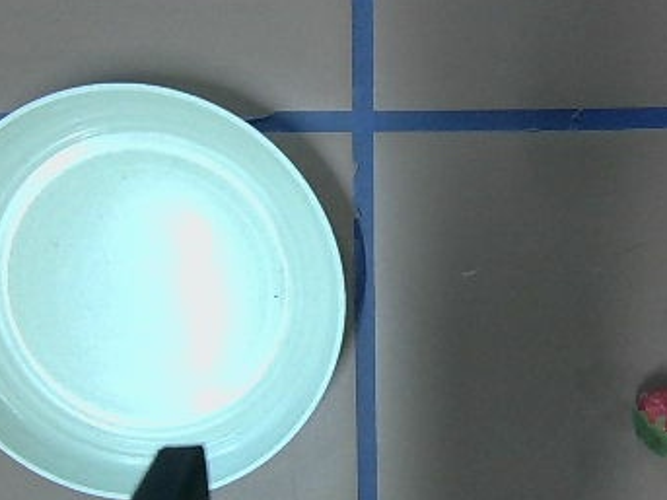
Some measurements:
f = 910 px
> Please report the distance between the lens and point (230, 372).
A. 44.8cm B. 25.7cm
A
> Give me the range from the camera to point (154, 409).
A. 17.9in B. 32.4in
A
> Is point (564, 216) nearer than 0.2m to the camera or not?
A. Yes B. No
B
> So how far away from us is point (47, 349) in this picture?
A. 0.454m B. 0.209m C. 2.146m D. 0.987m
A
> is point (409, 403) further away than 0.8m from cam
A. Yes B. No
B
